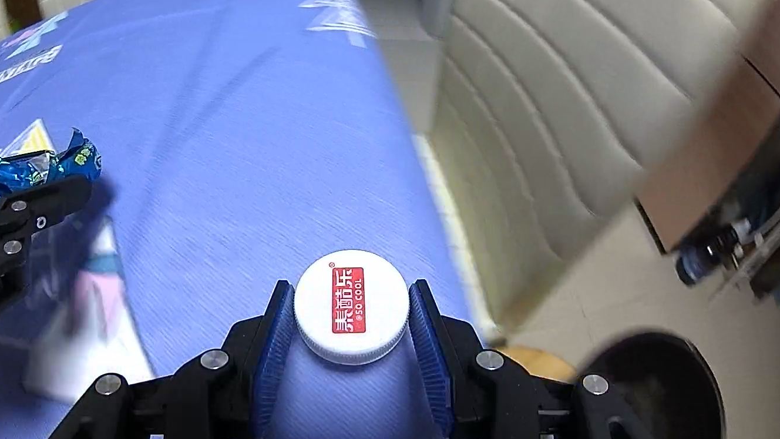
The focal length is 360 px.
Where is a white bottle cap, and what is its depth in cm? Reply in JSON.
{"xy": [352, 302], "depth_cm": 11.5}
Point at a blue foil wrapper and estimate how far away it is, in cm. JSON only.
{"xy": [85, 159], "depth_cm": 14.3}
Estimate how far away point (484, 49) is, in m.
0.405
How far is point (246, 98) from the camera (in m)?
0.228
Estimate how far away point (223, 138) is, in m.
0.204
